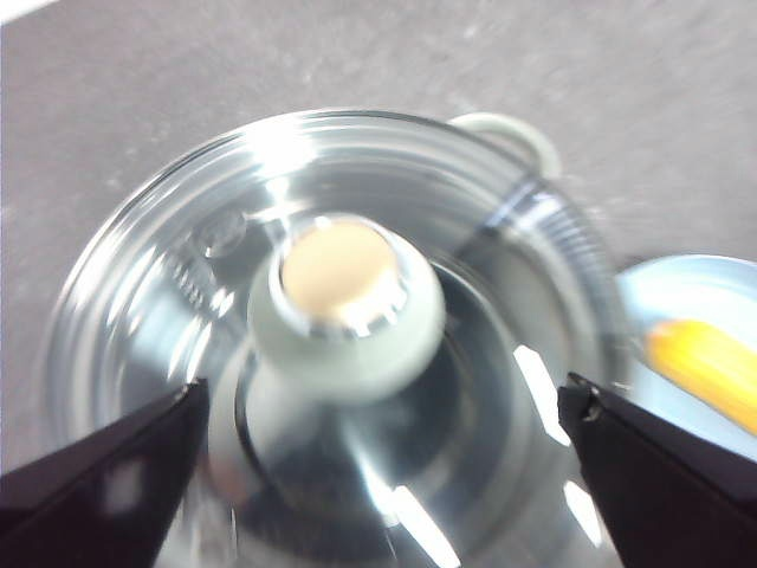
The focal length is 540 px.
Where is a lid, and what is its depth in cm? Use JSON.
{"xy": [309, 236], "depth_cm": 18.5}
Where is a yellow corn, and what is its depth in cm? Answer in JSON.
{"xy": [700, 357], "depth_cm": 33.3}
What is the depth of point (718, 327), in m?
0.367
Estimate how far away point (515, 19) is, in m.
0.497
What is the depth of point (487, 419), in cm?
29.5
